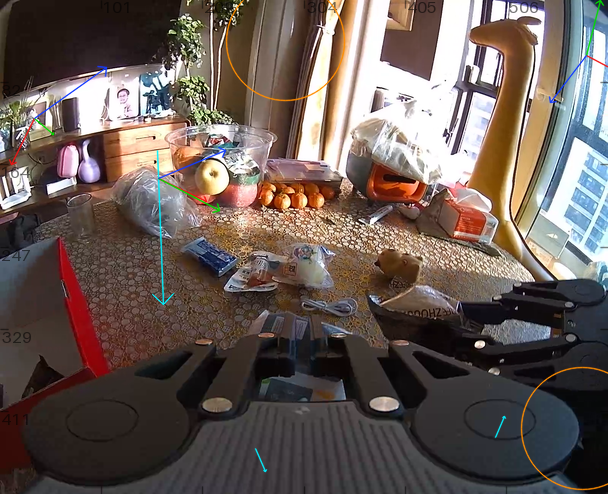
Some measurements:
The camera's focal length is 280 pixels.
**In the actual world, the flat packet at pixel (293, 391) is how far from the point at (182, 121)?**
62.5 in.

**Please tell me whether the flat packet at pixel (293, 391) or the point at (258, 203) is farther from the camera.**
The point at (258, 203).

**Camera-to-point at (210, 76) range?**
56.8 in.

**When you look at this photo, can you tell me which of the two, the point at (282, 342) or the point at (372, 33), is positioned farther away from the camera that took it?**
The point at (372, 33).

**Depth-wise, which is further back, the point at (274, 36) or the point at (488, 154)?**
The point at (274, 36).

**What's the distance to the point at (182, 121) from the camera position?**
54.9 in.

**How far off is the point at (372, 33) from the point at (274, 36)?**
23.0 in.

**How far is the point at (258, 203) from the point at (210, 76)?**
53.6 in.

